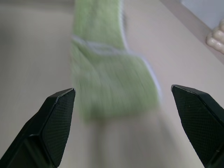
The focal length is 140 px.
Does point (115, 41) fall at a range of less than 67 centimetres from the camera?
yep
Give me the depth of point (134, 100). Answer in cm. A rough figure will do.
20 centimetres
What's farther from the viewpoint: point (101, 44) or the towel at (112, 80)?
point (101, 44)
Compute the depth of point (212, 36) in camera coordinates. Answer in cm. A rough figure will do.
46 centimetres
How far from point (115, 41) is point (134, 100) (cm)? A rough figure will do.
15 centimetres
Tell me the distance from the viewpoint to point (191, 118). Answer in cm. A rough figure will do.
8 centimetres
